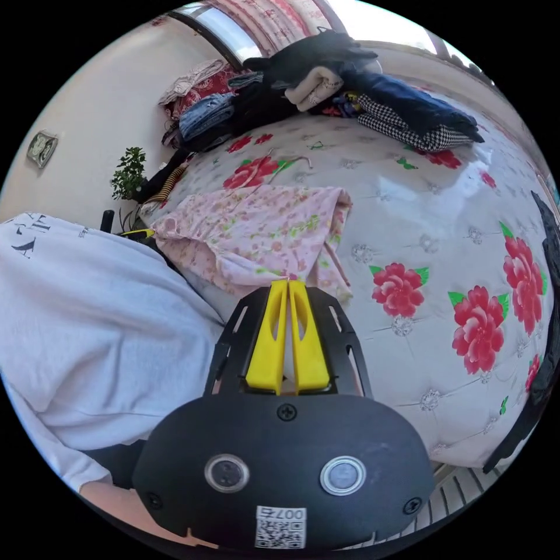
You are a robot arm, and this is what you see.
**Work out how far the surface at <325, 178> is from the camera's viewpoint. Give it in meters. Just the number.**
0.324

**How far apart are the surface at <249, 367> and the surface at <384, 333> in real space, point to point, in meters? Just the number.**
0.216

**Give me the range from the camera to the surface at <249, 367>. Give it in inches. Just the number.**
2.5

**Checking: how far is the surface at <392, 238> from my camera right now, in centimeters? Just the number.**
23.2

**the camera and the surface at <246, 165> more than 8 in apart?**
yes

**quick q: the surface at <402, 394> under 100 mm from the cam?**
no

